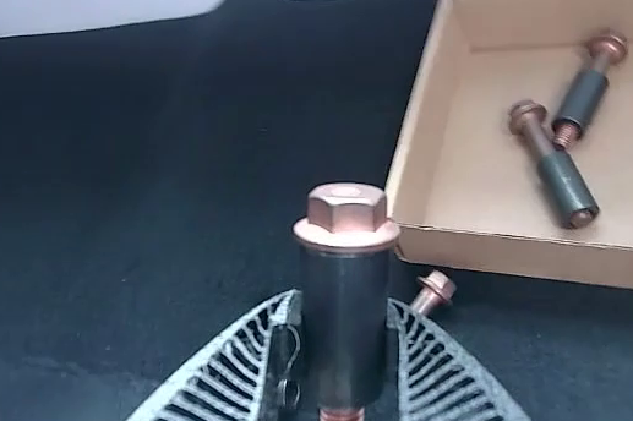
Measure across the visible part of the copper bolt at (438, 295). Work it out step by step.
True span ~ 1.4 cm
Edges: (421, 288), (449, 301)
Apparent span = sqrt((449 - 421)**2 + (301 - 288)**2) = 31 px
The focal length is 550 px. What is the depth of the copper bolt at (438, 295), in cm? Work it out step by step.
Depth = focal length * true span / apparent span = 550 * 1.4 / 31 = 24.8 cm
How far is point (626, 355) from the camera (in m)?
0.23
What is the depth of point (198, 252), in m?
0.33
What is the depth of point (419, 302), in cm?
25.5
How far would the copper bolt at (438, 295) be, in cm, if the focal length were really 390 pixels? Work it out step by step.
Depth = focal length * true span / apparent span = 390 * 1.4 / 31 = 17.6 cm
